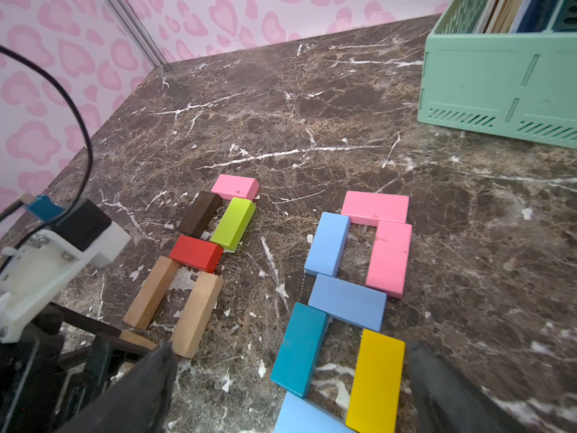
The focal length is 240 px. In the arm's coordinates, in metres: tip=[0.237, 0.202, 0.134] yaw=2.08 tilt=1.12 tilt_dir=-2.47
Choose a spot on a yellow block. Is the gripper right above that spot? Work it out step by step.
Yellow block: at (373, 405)
Going straight down, the gripper lands at: (342, 381)
Error right in the picture: about 0.022 m
Error up in the picture: about -0.014 m
Picture right, in the arm's axes = (cos(yaw), sin(yaw)) = (cos(2.08), sin(2.08)) = (-0.487, 0.873)
Picture up, in the arm's axes = (-sin(yaw), cos(yaw)) = (-0.873, -0.487)
Move = error right * picture right + error up * picture up = 0.022 * (-0.487, 0.873) + (-0.014) * (-0.873, -0.487) = (0.002, 0.026) m
Goal = tip + move = (0.237, 0.202) + (0.002, 0.026) = (0.239, 0.228) m
Distance to move = sqrt(0.002^2 + 0.026^2) = 0.026 m
Lined up (within 0.02 m)? 0.026 >= 0.02, so no
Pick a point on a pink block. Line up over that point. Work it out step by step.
Pink block: at (385, 278)
Going straight down, the gripper lands at: (342, 381)
Error right in the picture: about 0.047 m
Error up in the picture: about 0.066 m
Picture right, in the arm's axes = (cos(yaw), sin(yaw)) = (cos(2.08), sin(2.08)) = (-0.487, 0.873)
Picture up, in the arm's axes = (-sin(yaw), cos(yaw)) = (-0.873, -0.487)
Move = error right * picture right + error up * picture up = 0.047 * (-0.487, 0.873) + 0.066 * (-0.873, -0.487) = (-0.081, 0.009) m
Goal = tip + move = (0.237, 0.202) + (-0.081, 0.009) = (0.156, 0.211) m
Distance to move = sqrt((-0.081)^2 + 0.009^2) = 0.081 m
Lined up to begin with (within 0.02 m)? 0.081 >= 0.02, so no
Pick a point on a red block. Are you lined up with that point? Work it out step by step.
Red block: at (195, 253)
Going straight down, the gripper lands at: (342, 381)
Error right in the picture: about -0.152 m
Error up in the picture: about 0.119 m
Picture right, in the arm's axes = (cos(yaw), sin(yaw)) = (cos(2.08), sin(2.08)) = (-0.487, 0.873)
Picture up, in the arm's axes = (-sin(yaw), cos(yaw)) = (-0.873, -0.487)
Move = error right * picture right + error up * picture up = -0.152 * (-0.487, 0.873) + 0.119 * (-0.873, -0.487) = (-0.030, -0.191) m
Goal = tip + move = (0.237, 0.202) + (-0.030, -0.191) = (0.207, 0.011) m
Distance to move = sqrt((-0.030)^2 + (-0.191)^2) = 0.193 m
Lined up (within 0.02 m)? 0.193 >= 0.02, so no
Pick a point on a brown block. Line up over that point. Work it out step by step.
Brown block: at (190, 327)
Going straight down, the gripper lands at: (342, 381)
Error right in the picture: about -0.141 m
Error up in the picture: about 0.043 m
Picture right, in the arm's axes = (cos(yaw), sin(yaw)) = (cos(2.08), sin(2.08)) = (-0.487, 0.873)
Picture up, in the arm's axes = (-sin(yaw), cos(yaw)) = (-0.873, -0.487)
Move = error right * picture right + error up * picture up = -0.141 * (-0.487, 0.873) + 0.043 * (-0.873, -0.487) = (0.031, -0.144) m
Goal = tip + move = (0.237, 0.202) + (0.031, -0.144) = (0.268, 0.058) m
Distance to move = sqrt(0.031^2 + (-0.144)^2) = 0.147 m
Lined up to begin with (within 0.02 m)? 0.147 >= 0.02, so no
